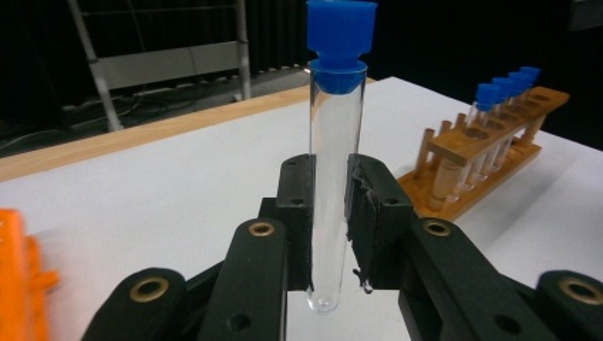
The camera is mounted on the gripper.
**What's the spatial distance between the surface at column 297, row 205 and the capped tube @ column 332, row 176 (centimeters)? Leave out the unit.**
1.1

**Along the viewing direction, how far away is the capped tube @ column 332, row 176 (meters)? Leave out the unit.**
0.079

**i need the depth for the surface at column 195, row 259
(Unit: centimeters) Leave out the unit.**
25.1

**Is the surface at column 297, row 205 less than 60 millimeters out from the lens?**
no

